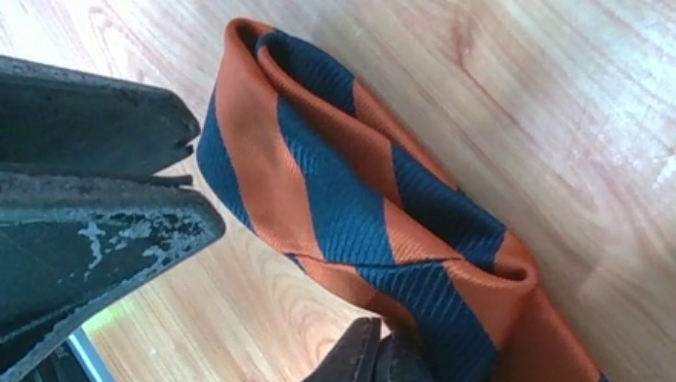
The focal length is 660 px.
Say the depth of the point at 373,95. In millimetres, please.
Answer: Approximately 135 millimetres.
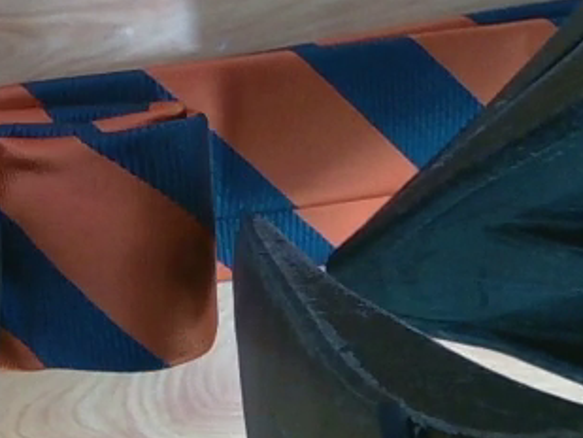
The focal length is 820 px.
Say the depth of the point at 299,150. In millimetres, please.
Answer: Approximately 176 millimetres.
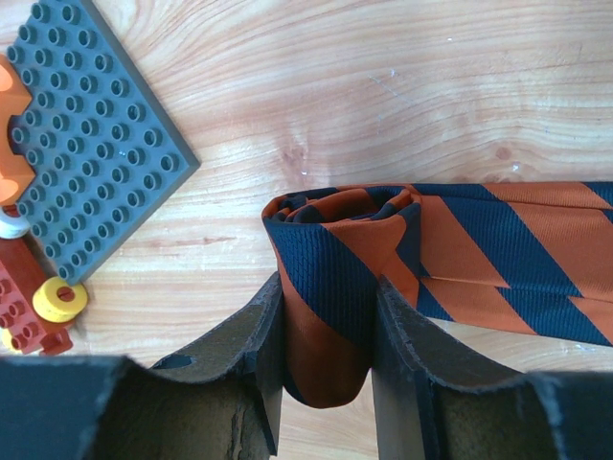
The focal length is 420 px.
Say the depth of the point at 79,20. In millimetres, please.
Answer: Approximately 227 millimetres.
